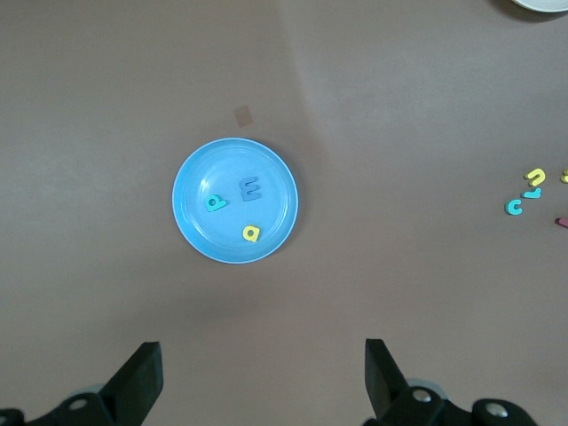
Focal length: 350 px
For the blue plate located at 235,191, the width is 19.7 centimetres.
